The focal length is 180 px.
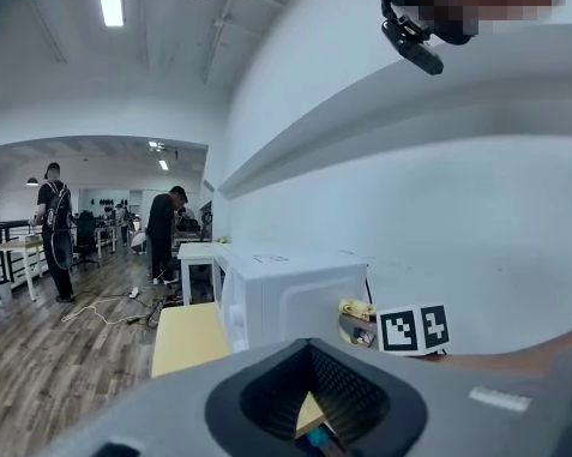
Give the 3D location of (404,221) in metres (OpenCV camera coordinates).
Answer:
(0.334, -0.028, 0.453)

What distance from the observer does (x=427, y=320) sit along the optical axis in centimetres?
16.8

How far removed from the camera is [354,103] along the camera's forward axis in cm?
52.5

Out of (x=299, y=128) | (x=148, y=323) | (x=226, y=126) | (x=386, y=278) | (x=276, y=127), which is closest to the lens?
(x=386, y=278)

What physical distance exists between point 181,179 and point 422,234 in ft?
19.075

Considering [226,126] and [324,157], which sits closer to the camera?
[324,157]

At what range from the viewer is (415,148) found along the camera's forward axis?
1.410ft

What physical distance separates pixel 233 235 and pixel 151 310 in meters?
1.310

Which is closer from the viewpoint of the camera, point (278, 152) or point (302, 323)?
point (302, 323)

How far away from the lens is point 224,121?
8.372ft

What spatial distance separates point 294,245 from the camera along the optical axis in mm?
954

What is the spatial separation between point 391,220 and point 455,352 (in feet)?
1.335

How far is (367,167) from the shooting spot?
0.579 m

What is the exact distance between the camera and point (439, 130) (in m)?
0.365

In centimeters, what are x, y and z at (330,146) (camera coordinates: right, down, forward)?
(18.6, -35.8, 75.1)

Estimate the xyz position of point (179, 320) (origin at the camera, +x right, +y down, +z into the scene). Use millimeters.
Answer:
(-379, 308, 537)

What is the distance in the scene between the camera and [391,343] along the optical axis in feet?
0.597

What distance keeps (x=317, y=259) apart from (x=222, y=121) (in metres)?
2.903

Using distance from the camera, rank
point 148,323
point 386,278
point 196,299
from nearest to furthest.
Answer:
point 386,278
point 148,323
point 196,299

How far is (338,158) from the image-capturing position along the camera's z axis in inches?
27.71

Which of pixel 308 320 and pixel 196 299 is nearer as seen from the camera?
pixel 308 320

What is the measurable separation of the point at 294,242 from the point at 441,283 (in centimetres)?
70.5

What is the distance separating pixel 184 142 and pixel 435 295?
3.067 metres
